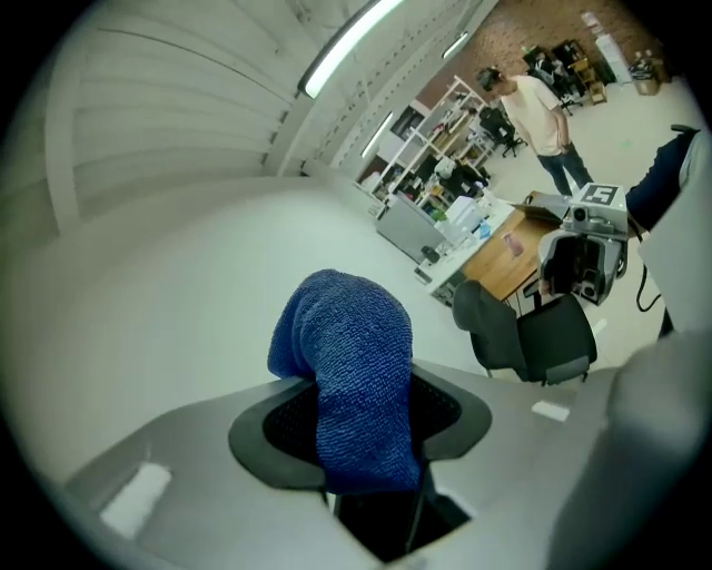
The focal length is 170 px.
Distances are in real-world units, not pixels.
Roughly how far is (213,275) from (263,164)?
154.3 centimetres

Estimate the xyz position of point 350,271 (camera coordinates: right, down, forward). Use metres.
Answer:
(-0.053, -0.068, 1.067)

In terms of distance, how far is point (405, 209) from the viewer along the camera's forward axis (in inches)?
74.22

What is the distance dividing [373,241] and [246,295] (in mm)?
1416

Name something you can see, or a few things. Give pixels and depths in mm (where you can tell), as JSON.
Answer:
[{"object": "person", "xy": [545, 112]}, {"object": "cloth", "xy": [355, 366], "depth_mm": 69}]

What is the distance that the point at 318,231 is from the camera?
119.8 cm

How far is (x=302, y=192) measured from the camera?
5.228ft

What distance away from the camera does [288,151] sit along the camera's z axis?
4.334 feet

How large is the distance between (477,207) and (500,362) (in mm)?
1366

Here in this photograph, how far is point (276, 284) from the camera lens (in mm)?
657

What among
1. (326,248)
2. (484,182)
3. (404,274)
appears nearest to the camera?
(326,248)

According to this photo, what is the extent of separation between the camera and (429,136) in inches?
123.16

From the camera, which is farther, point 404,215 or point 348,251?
point 404,215

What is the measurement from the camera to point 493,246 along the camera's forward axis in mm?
1212

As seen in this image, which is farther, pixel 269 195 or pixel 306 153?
pixel 306 153

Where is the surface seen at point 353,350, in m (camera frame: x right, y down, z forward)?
(-0.003, 0.031, 0.074)

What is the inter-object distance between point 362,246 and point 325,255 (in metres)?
0.532

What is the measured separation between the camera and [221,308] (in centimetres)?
45.7
